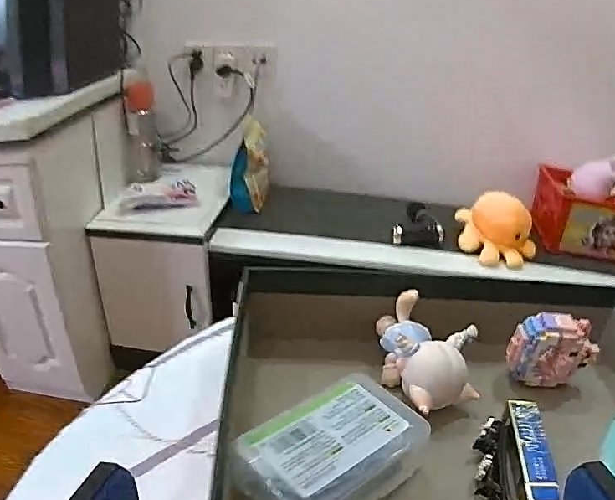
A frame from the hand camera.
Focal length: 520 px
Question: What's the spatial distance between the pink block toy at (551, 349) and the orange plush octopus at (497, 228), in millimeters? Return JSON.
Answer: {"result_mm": 854}

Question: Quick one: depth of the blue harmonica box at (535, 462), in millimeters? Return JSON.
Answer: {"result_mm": 241}

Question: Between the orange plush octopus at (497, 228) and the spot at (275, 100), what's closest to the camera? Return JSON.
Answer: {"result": "orange plush octopus at (497, 228)"}

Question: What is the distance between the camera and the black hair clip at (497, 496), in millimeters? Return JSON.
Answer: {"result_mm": 227}

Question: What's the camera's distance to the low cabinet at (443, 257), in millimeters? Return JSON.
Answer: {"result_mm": 1116}

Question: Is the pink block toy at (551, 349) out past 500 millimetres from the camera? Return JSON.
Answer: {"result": false}

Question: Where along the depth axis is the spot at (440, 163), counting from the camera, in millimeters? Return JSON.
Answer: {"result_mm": 1354}

